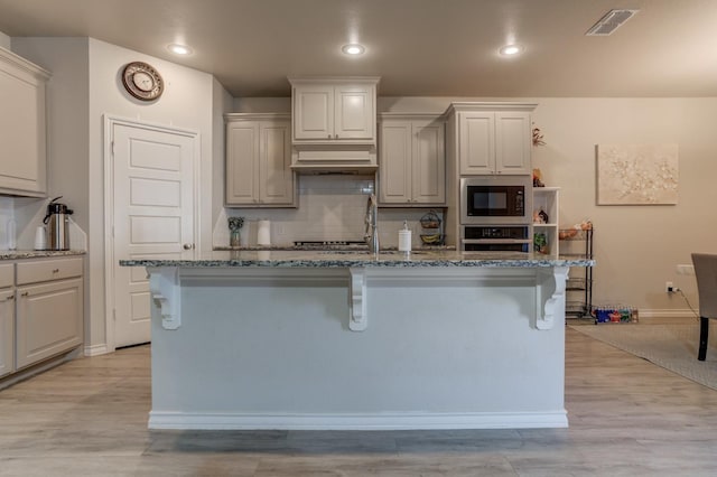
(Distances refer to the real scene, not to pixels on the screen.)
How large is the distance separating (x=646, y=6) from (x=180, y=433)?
409cm

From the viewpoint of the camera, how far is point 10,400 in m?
2.38

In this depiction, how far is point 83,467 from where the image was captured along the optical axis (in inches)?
66.5

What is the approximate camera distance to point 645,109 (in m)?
4.71

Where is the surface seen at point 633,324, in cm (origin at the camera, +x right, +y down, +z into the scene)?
(316, 98, 440)

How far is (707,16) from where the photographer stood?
2900mm

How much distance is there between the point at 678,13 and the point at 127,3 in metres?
4.07

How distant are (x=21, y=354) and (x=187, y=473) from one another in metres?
1.85

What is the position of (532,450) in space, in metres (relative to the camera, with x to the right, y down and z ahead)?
(0.82, 1.00, 1.80)

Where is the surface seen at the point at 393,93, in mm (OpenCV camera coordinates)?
(420, -1726, 4555)

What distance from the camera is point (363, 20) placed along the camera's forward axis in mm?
2975

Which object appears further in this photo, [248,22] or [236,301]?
[248,22]

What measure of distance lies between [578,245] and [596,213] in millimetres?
475

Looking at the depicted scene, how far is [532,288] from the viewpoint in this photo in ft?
6.49

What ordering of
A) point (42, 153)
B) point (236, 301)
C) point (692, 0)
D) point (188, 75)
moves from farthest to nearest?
point (188, 75)
point (42, 153)
point (692, 0)
point (236, 301)

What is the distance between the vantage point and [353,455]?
1.77 metres

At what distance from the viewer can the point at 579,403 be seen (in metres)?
2.31

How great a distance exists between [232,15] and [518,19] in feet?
7.17

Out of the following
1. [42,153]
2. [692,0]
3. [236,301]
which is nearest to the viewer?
[236,301]

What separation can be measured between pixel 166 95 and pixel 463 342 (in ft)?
11.5

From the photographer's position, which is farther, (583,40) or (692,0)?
(583,40)

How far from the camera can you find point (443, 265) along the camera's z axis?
1.69m

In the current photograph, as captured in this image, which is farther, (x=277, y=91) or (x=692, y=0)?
(x=277, y=91)
